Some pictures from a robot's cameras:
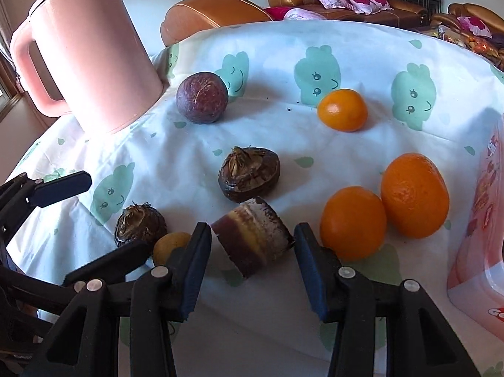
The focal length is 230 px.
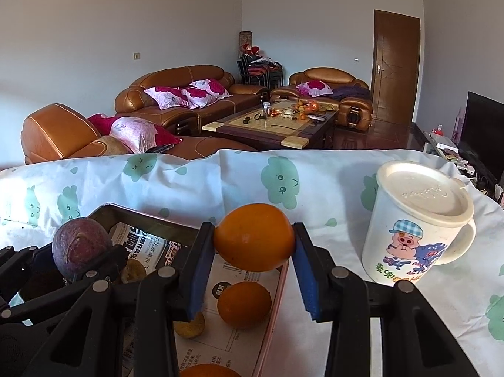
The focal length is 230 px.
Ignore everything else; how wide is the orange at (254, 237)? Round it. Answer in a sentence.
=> The width of the orange at (254, 237) is 4 centimeters.
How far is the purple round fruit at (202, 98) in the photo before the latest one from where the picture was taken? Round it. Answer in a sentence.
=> Along the camera's viewing axis, the purple round fruit at (202, 98) in the photo before the latest one is 18 centimeters out.
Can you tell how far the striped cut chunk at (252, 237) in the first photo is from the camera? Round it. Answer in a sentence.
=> The striped cut chunk at (252, 237) in the first photo has a depth from the camera of 10 centimeters.
